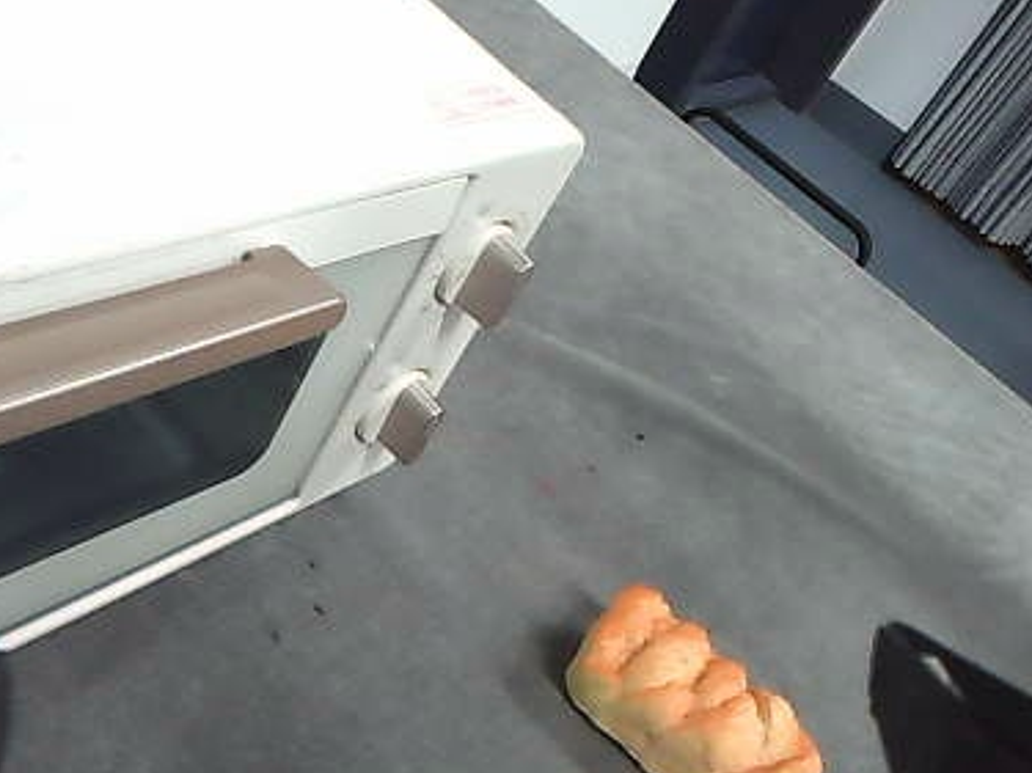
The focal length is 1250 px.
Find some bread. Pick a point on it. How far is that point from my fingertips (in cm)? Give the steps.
Where the fingertips would meet: at (454, 667), depth ≈ 12.3 cm
Bread: at (719, 738), depth ≈ 48.1 cm
Ahead = object depth − fingertip depth = 48.1 − 12.3 = 35.8 cm
Right of the fingertips ≈ 10.5 cm
Down from the fingertips ≈ 11.3 cm
Distance = √(ahead² + right² + down²) = √(35.8² + 10.5² + 11.3²) = 39.0 cm
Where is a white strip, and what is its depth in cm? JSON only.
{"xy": [273, 515], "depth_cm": 48.2}
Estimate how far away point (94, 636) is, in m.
0.447
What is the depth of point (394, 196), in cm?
36.5
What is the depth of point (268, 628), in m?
0.483
